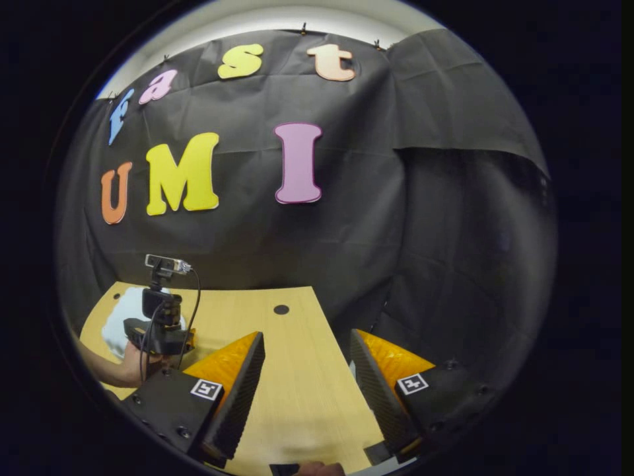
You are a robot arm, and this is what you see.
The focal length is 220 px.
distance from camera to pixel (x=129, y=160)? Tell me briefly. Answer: The distance between the lens and pixel (x=129, y=160) is 595 millimetres.
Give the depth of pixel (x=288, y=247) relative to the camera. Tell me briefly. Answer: Pixel (x=288, y=247) is at a depth of 828 millimetres.
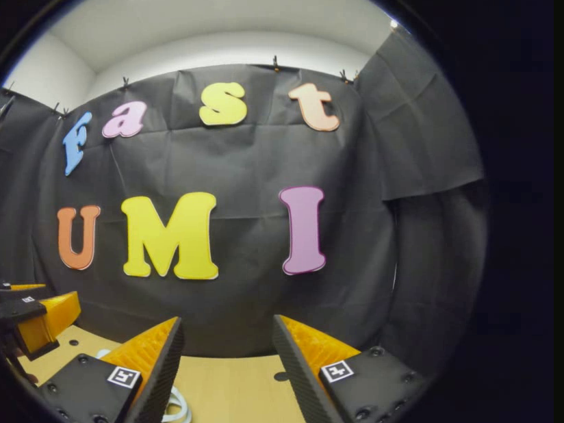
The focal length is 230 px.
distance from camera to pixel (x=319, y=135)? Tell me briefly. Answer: The distance between the lens and pixel (x=319, y=135) is 904 millimetres.
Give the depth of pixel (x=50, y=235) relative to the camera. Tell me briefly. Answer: Pixel (x=50, y=235) is at a depth of 663 millimetres.
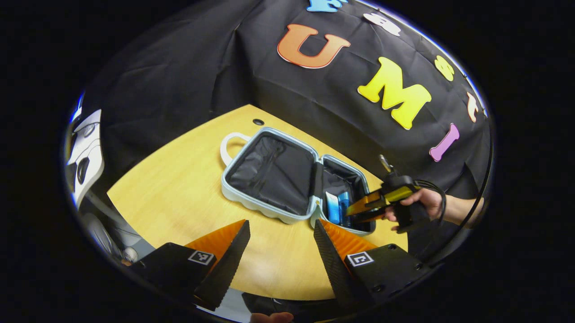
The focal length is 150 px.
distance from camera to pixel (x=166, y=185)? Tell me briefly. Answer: The distance between the lens and pixel (x=166, y=185) is 226 millimetres.
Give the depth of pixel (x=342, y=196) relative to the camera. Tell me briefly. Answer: Pixel (x=342, y=196) is at a depth of 434 millimetres.
